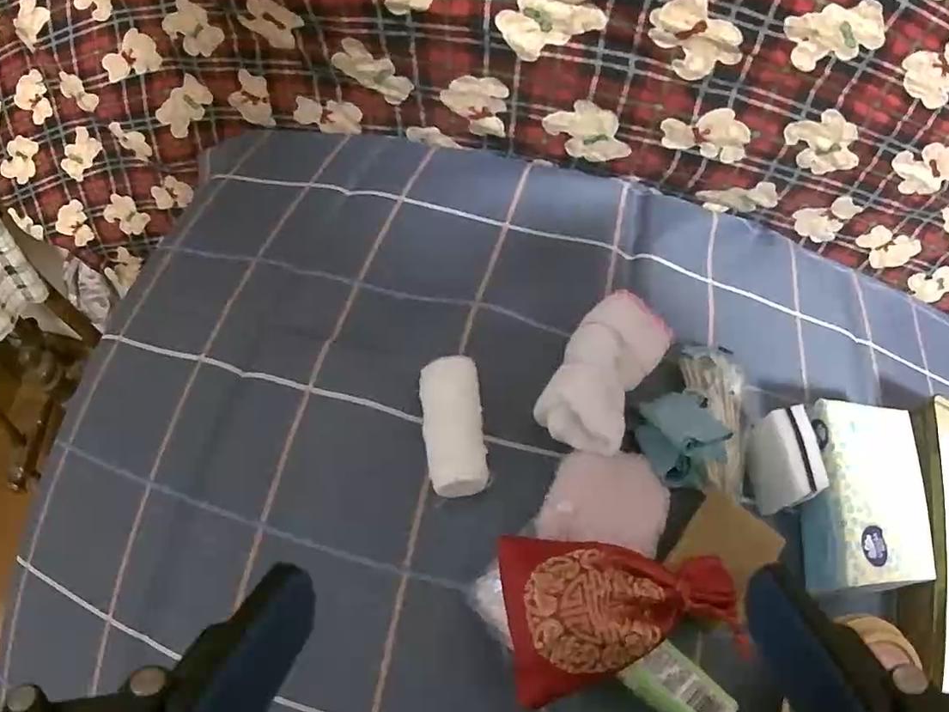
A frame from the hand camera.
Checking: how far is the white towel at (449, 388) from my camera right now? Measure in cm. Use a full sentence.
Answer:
In camera coordinates, the white towel at (449, 388) has a depth of 30.5 centimeters.
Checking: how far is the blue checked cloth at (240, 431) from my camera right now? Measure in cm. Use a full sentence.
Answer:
In camera coordinates, the blue checked cloth at (240, 431) has a depth of 29.7 centimeters.
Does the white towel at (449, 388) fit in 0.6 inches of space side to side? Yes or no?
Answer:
no
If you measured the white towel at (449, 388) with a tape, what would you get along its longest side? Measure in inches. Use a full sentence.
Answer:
The longest side of the white towel at (449, 388) is approximately 3.3 inches.
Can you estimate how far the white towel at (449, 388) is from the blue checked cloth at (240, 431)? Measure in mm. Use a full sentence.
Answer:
Going straight from the blue checked cloth at (240, 431) to the white towel at (449, 388) covers 139 millimeters.
